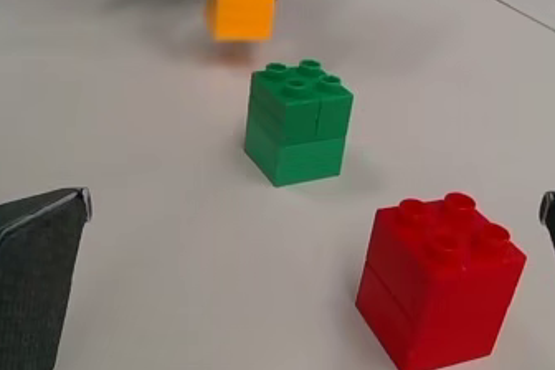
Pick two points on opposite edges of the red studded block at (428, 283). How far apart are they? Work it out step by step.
Actual size ≈ 4.1 cm
Endpoints: (365, 269), (509, 301)
Apparent size = √((509 - 365)² + (301 - 269)²) = 148 px
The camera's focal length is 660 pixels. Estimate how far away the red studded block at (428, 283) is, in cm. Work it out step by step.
Depth = focal length · actual size / apparent size = 660 · 4.1 / 148 = 18.3 cm
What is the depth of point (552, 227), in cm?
9.9
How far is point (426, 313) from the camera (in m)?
0.171
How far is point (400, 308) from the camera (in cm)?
18.0
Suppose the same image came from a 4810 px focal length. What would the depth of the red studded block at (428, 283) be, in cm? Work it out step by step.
Depth = focal length · actual size / apparent size = 4810 · 4.1 / 148 = 133.2 cm
